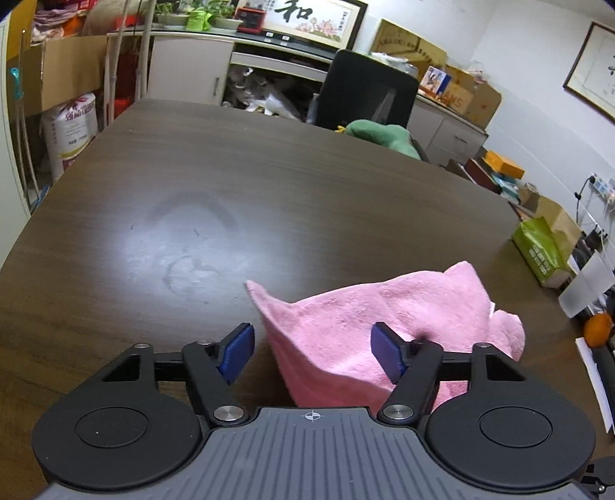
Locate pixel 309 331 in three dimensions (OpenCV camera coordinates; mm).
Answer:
(-4, 50, 195)

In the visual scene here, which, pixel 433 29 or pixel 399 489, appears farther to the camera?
pixel 433 29

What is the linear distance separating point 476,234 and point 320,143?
1.029 ft

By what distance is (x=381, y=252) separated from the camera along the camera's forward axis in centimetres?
30.8

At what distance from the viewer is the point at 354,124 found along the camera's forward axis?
3.803 ft

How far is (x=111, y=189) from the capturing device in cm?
23.6

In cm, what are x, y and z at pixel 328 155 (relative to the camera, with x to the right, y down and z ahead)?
(2.0, -16.3, 43.1)

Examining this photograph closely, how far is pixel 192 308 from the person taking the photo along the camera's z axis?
0.191m

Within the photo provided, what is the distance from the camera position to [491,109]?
147.8 cm

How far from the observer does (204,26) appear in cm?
96.8

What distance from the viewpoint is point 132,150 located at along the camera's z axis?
289 millimetres

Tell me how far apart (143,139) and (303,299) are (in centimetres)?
30.6

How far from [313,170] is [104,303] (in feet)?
1.002

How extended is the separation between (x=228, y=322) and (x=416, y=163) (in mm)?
530

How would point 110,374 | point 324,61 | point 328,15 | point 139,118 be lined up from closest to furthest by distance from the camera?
point 110,374, point 139,118, point 324,61, point 328,15

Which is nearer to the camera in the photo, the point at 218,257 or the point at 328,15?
the point at 218,257

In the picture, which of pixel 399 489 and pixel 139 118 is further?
pixel 139 118

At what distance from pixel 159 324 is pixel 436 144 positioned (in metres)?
1.837

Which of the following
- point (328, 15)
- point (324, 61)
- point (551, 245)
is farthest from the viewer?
point (328, 15)

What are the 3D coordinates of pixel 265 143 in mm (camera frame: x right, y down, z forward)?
(-74, -173, 396)

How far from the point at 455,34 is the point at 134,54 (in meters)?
2.171

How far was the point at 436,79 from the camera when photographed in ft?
4.801

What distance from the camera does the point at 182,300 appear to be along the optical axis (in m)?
0.192
